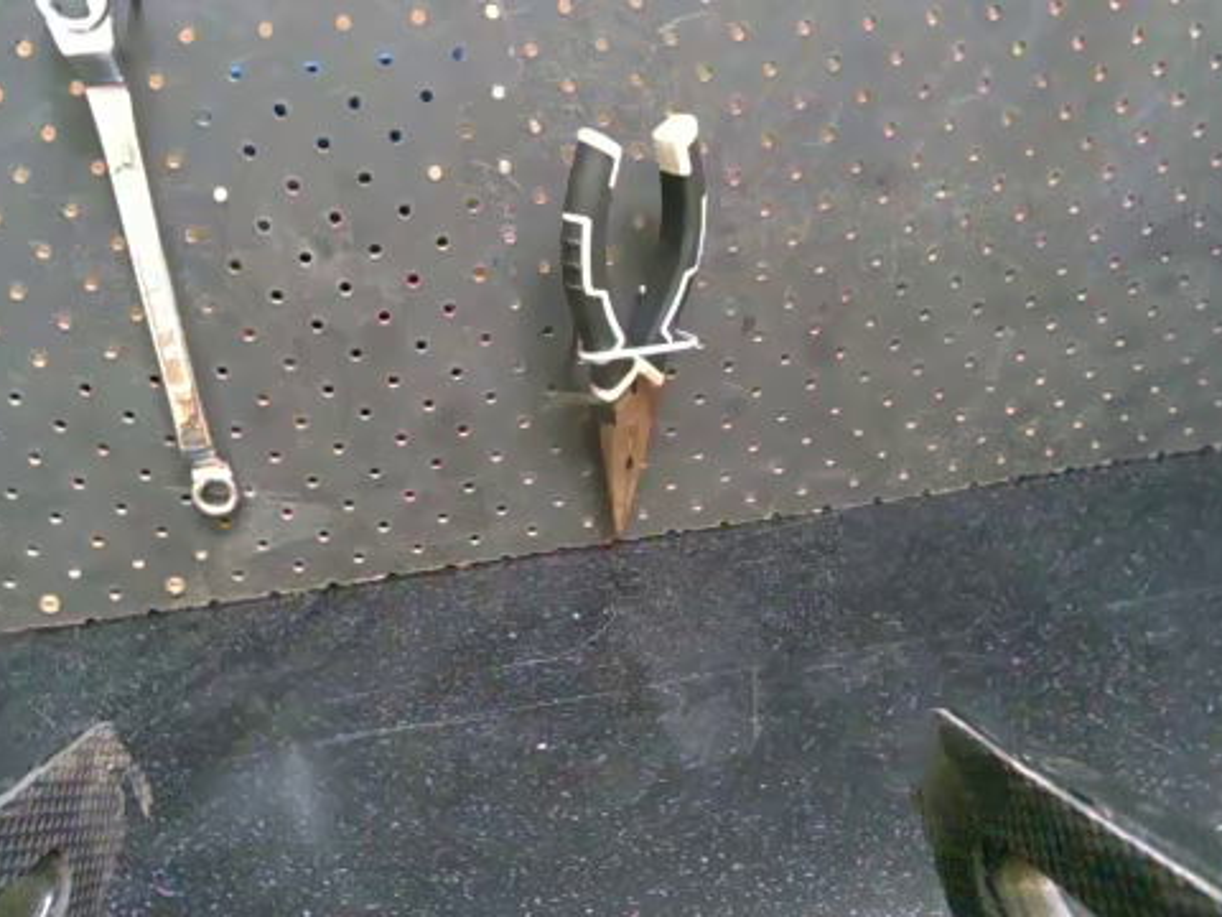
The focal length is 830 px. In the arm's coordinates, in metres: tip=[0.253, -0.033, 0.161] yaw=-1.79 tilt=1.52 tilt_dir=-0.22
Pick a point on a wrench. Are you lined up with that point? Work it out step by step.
Wrench: at (148, 243)
Where the gripper would land if it went straight down: below the image
Error right in the image: about -0.138 m
Error up in the image: about 0.215 m
Image right, in the arm's axes = (cos(yaw), sin(yaw)) = (cos(-1.79), sin(-1.79)) = (-0.217, -0.976)
Image up, in the arm's axes = (-sin(yaw), cos(yaw)) = (0.976, -0.217)
Move = error right * image right + error up * image up = -0.138 * (-0.217, -0.976) + 0.215 * (0.976, -0.217) = (0.240, 0.088) m
New position = tip + move = (0.253, -0.033) + (0.240, 0.088) = (0.493, 0.055) m
Distance to move = sqrt(0.240^2 + 0.088^2) = 0.256 m
Lined up (within 0.02 m)? 0.256 >= 0.02, so no
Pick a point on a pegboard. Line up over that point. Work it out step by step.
Pegboard: at (976, 233)
Where the gripper would land if it went straight down: below the image
Error right in the image: about 0.181 m
Error up in the image: about 0.294 m
Image right, in the arm's axes = (cos(yaw), sin(yaw)) = (cos(-1.79), sin(-1.79)) = (-0.217, -0.976)
Image up, in the arm's axes = (-sin(yaw), cos(yaw)) = (0.976, -0.217)
Move = error right * image right + error up * image up = 0.181 * (-0.217, -0.976) + 0.294 * (0.976, -0.217) = (0.248, -0.240) m
New position = tip + move = (0.253, -0.033) + (0.248, -0.240) = (0.501, -0.273) m
Distance to move = sqrt(0.248^2 + (-0.240)^2) = 0.345 m
Lined up to begin with (within 0.02 m)? 0.345 >= 0.02, so no
